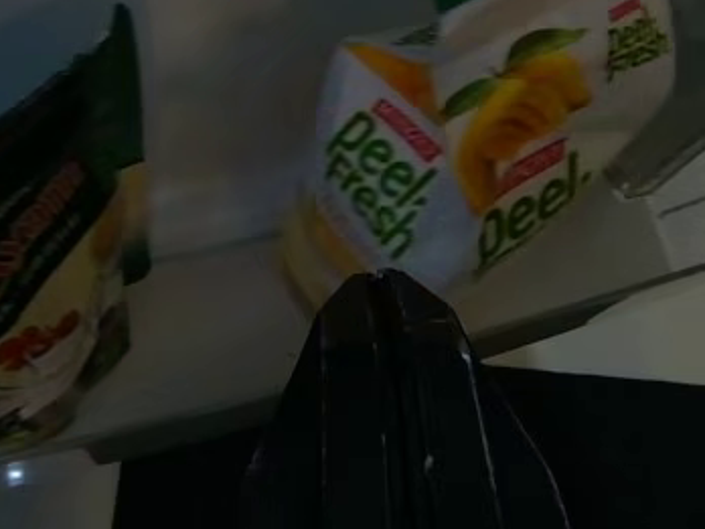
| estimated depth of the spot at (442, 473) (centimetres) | 7.3 |
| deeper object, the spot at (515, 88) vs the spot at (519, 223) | spot at (519, 223) |
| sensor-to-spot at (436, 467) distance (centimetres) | 7.3 |
